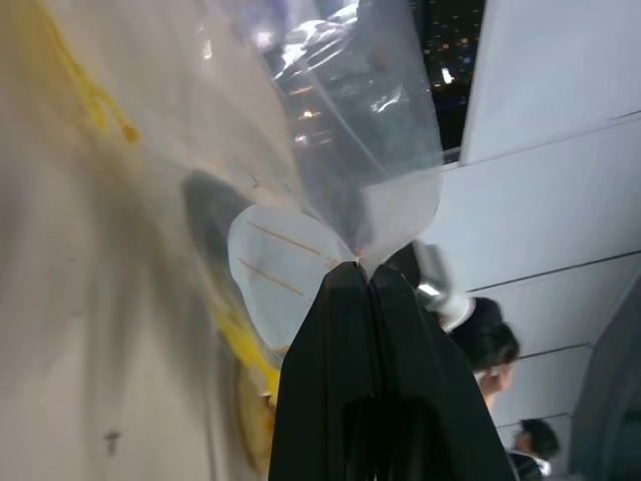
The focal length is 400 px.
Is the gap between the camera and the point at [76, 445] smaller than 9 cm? no
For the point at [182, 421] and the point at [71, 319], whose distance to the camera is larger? the point at [182, 421]
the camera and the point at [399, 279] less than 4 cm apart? no
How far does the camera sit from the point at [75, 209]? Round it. 14 cm
